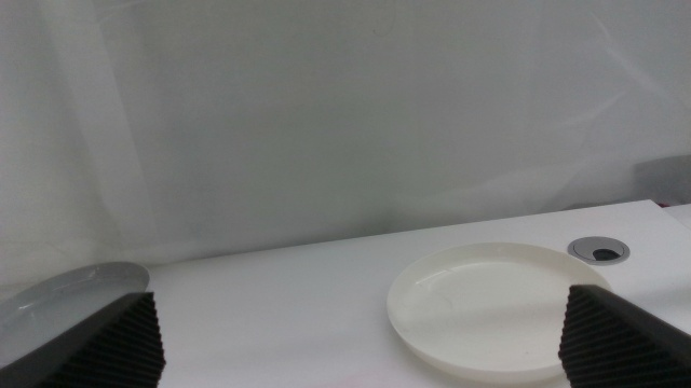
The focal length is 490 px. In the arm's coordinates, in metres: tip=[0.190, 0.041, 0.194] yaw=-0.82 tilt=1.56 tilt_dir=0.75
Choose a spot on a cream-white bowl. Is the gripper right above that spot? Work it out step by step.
Cream-white bowl: at (491, 307)
Spot straight below the gripper: below the picture
Error right in the picture ≈ 0.100 m
Error up in the picture ≈ 0.267 m
Picture right, in the arm's axes = (cos(yaw), sin(yaw)) = (cos(-0.82), sin(-0.82)) = (0.682, -0.731)
Picture up, in the arm's axes = (-sin(yaw), cos(yaw)) = (0.731, 0.682)
Move = error right * picture right + error up * picture up = 0.100 * (0.682, -0.731) + 0.267 * (0.731, 0.682) = (0.263, 0.109) m
New position = tip + move = (0.190, 0.041) + (0.263, 0.109) = (0.453, 0.150) m
Length of the move = sqrt(0.263^2 + 0.109^2) = 0.285 m
Lined up (within 0.02 m)? 0.285 >= 0.02, so no
